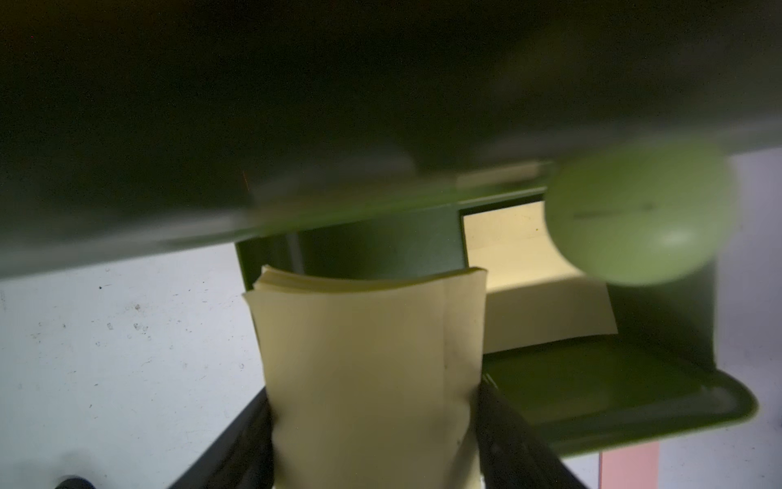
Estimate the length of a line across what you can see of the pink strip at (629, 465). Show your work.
True span ≈ 5.5 cm
Edge pixels: (599, 465), (658, 465)
Apparent span = 658 - 599 = 59 px
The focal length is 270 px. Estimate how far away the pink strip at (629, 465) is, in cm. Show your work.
Depth = focal length · true span / apparent span = 270 · 5.5 / 59 = 25.2 cm
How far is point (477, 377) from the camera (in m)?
0.08
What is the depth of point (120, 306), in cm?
22.9
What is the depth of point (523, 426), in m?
0.07
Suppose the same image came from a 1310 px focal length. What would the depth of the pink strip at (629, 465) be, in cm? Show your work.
Depth = focal length · true span / apparent span = 1310 · 5.5 / 59 = 122.1 cm
